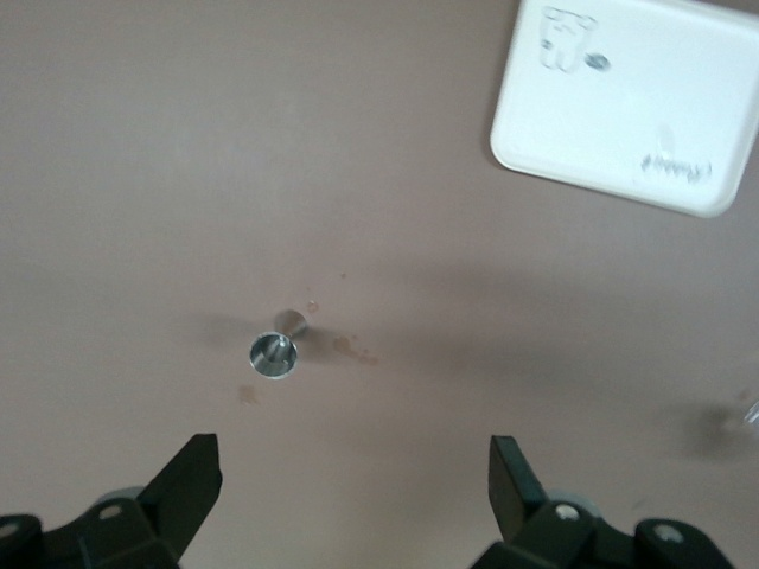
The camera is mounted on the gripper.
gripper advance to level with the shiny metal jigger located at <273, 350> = 30.1 centimeters.
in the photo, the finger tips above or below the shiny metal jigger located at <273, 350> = Below.
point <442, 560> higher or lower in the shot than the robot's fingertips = Lower.
